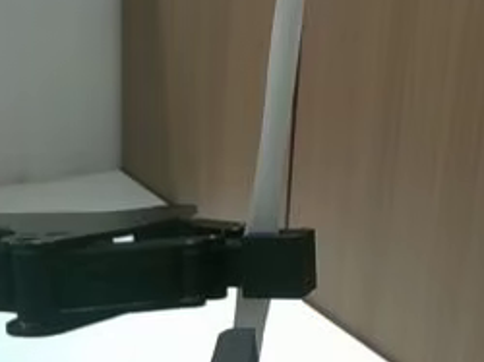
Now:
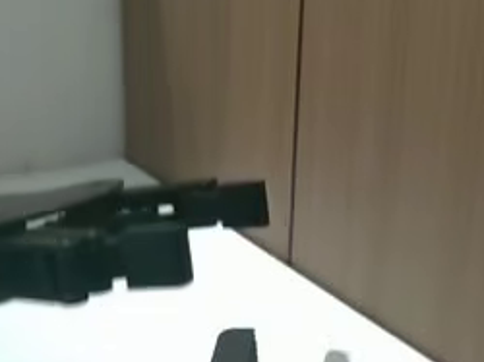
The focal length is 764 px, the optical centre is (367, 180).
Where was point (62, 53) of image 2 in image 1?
[61, 63]
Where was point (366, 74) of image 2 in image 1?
[364, 91]
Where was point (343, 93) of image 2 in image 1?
[340, 110]
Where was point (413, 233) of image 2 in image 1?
[408, 254]
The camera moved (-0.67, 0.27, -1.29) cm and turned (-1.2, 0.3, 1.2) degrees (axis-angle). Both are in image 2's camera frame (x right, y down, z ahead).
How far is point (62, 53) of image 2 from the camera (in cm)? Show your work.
Match in image 1: (61, 63)
Lens distortion: small
Without the rotation = (61, 63) rotated by (1.2, -0.3, -1.2) degrees = (53, 53)
Parallax in x = 53 - 62 = -9 px, too small to triangulate
Estimated depth ≈ 89.8 cm
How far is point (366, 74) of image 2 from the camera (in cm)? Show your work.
Match in image 1: (364, 91)
Lens distortion: small
Without the rotation = (364, 91) rotated by (1.2, -0.3, -1.2) degrees = (358, 75)
Parallax in x = 358 - 366 = -8 px, too small to triangulate
Estimated depth ≈ 61.3 cm
